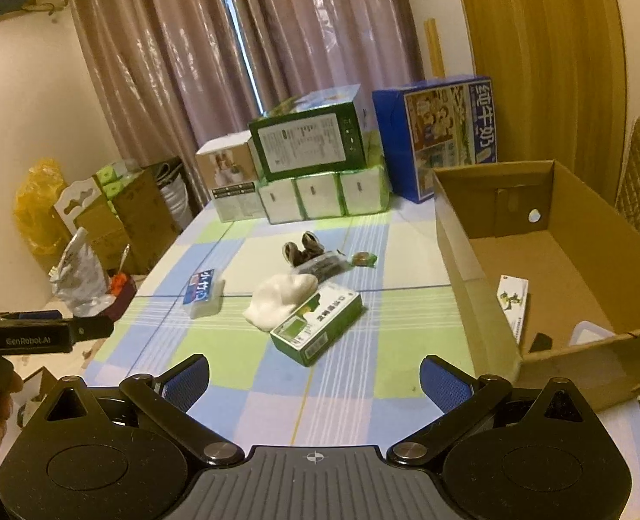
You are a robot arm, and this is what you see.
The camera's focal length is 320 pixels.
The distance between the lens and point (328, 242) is 582 millimeters.
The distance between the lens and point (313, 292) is 446 millimeters.
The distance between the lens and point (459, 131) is 588 millimeters.
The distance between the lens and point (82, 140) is 1531 millimeters.
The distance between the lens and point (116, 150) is 1723 millimeters.
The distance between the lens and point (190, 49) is 1326 millimeters.
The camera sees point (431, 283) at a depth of 438 millimeters.
